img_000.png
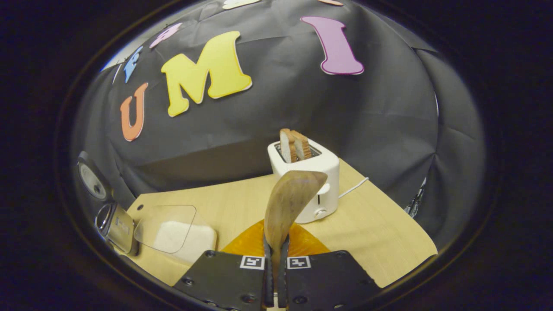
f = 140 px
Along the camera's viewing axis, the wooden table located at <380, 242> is 188 millimetres out.
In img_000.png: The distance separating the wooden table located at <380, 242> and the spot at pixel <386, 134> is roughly 435 millimetres.
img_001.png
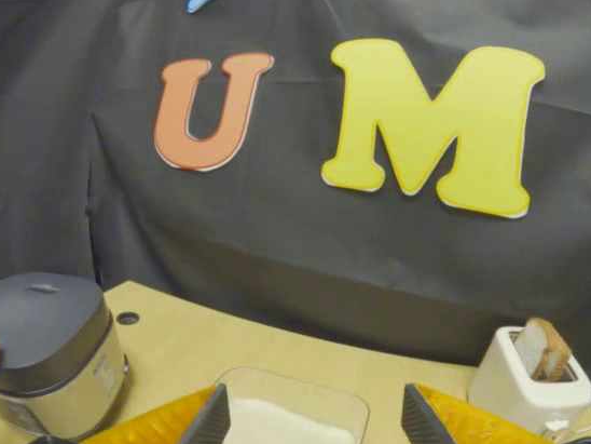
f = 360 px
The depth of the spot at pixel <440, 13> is 484 millimetres.
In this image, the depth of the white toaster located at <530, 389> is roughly 309 millimetres.
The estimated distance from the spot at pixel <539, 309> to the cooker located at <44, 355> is 699 millimetres.
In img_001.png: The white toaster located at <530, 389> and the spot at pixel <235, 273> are 631 millimetres apart.
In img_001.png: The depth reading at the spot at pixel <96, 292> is 451 millimetres.
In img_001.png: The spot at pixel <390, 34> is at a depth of 534 millimetres.
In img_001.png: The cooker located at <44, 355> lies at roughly 286 millimetres from the camera.
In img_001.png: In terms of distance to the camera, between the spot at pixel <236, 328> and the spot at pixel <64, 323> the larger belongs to the spot at pixel <236, 328>.
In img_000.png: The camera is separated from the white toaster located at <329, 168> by 238 millimetres.
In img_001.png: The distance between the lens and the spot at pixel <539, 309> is 464 millimetres.
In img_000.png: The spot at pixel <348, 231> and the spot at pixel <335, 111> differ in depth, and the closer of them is the spot at pixel <348, 231>.
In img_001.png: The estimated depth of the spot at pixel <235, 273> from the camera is 777 millimetres.
